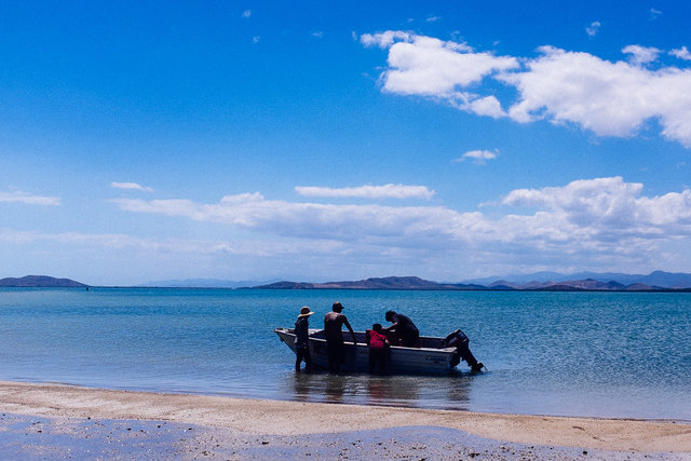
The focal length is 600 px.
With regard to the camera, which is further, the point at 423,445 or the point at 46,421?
the point at 46,421

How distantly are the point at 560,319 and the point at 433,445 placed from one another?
53899 millimetres

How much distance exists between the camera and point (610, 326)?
47.2 metres

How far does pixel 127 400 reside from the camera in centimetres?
1310

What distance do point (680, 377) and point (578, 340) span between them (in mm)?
14628

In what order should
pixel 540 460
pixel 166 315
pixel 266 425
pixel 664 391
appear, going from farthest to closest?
1. pixel 166 315
2. pixel 664 391
3. pixel 266 425
4. pixel 540 460

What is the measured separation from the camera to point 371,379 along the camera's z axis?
17.5 meters

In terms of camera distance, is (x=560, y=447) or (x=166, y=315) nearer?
(x=560, y=447)

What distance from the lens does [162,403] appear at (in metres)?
12.7

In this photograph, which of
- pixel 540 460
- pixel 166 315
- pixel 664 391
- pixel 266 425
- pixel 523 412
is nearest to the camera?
pixel 540 460

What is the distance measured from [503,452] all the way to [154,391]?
9.82 m

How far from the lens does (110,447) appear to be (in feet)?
29.2

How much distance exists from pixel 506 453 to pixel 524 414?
4.72 metres

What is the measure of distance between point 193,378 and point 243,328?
2381 centimetres

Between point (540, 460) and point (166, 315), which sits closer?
point (540, 460)

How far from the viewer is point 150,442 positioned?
30.3 ft

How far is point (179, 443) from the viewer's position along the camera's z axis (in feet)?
30.1

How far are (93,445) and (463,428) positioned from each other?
6.03 m

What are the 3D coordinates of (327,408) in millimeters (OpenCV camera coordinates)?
(-366, 3661, 12258)

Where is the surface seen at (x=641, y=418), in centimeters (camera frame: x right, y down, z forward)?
(637, 404, 1281)

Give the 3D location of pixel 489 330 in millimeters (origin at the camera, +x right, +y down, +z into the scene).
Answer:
(9908, 6902, 41000)

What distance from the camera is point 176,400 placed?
1316 cm

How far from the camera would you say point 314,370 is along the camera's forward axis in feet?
63.6
